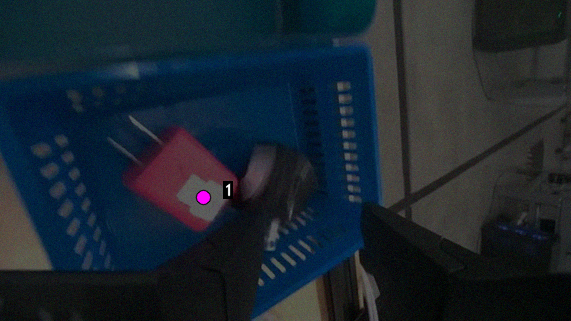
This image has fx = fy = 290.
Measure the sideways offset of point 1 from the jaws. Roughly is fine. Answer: left 2 inches
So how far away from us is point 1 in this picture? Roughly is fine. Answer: 5 inches
